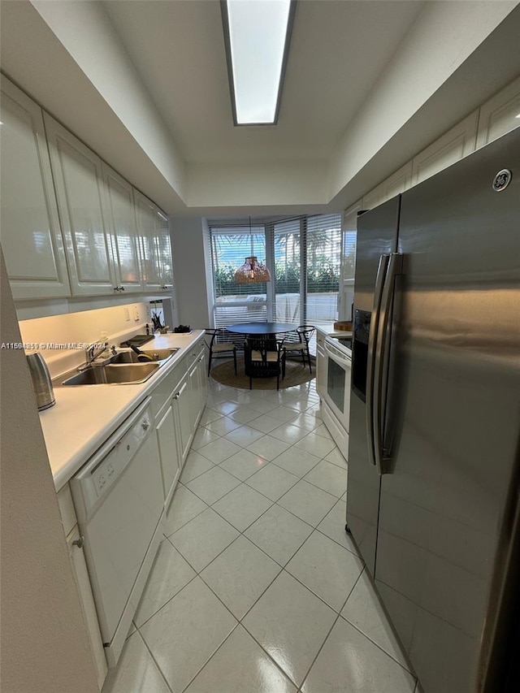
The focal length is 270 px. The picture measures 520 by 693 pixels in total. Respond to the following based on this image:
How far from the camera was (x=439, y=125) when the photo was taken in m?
1.52

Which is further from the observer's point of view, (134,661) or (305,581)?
(305,581)

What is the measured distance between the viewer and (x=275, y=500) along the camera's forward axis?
187 cm

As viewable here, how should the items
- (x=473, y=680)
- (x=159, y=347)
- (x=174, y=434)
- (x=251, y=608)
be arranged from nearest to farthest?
(x=473, y=680), (x=251, y=608), (x=174, y=434), (x=159, y=347)

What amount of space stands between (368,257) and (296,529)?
63.8 inches

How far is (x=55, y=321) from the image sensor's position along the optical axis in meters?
1.72

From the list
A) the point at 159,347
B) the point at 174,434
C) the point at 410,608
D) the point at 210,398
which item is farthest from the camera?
the point at 210,398

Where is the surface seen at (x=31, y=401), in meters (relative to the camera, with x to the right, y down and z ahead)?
(-0.48, 0.12, 0.56)

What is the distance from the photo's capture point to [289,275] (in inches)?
200

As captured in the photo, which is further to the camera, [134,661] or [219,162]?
[219,162]

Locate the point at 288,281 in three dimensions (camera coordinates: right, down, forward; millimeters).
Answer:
(539, -1250, 5125)

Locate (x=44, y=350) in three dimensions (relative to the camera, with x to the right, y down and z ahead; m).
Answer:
(-1.30, 0.02, 1.61)

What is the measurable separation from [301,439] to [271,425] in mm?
393

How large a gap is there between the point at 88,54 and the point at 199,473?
8.23ft

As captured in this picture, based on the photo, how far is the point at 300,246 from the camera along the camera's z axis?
4.80 meters

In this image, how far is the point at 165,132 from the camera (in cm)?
225

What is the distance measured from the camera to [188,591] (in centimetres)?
132

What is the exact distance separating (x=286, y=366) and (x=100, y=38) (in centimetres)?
427

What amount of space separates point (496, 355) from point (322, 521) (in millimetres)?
1559

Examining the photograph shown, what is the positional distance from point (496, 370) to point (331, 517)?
1540 mm

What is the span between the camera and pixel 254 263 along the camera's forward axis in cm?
402

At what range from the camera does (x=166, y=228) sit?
10.5ft

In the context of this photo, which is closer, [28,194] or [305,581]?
[28,194]
